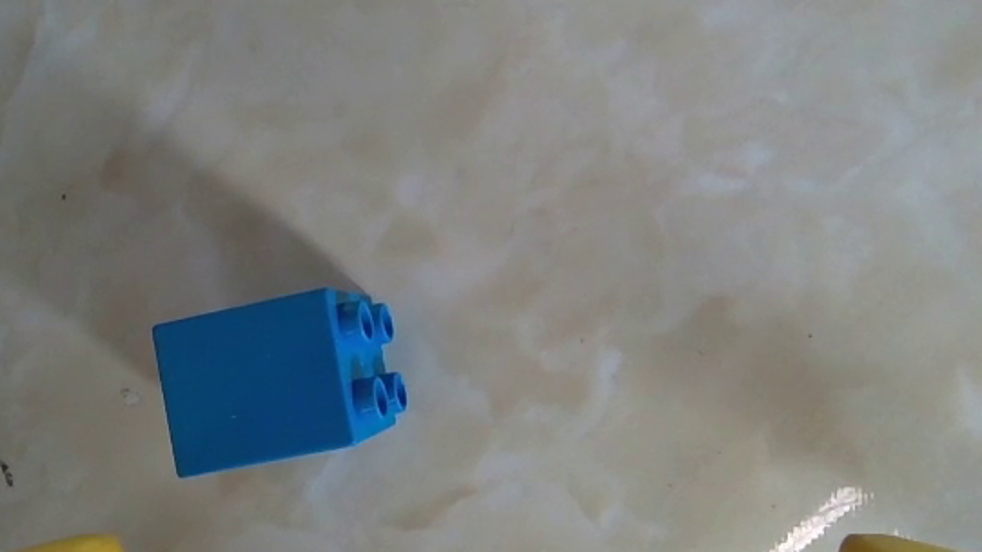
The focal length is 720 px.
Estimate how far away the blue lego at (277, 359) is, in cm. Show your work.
Actual span ≈ 3.0 cm
Edges: (267, 302), (295, 454)
Apparent span = √((295 - 267)² + (454 - 302)²) = 155 px
Depth = focal length × actual span / apparent span = 720 × 3.0 / 155 = 13.9 cm
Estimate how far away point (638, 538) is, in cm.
16.1
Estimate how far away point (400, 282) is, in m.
0.171
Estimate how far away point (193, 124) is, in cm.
18.0
